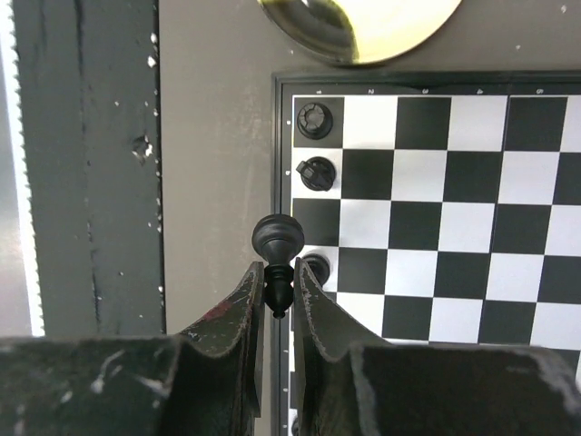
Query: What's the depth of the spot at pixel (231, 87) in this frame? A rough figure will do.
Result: 27 centimeters
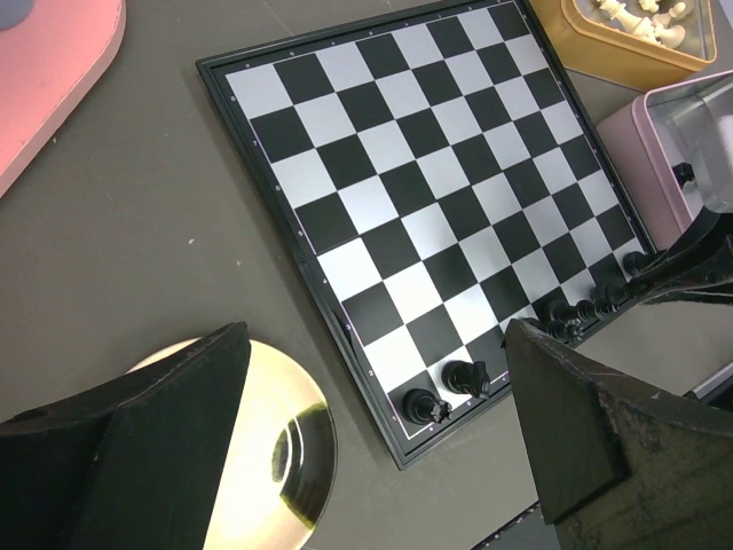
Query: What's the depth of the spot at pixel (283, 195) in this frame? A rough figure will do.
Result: 31 centimeters
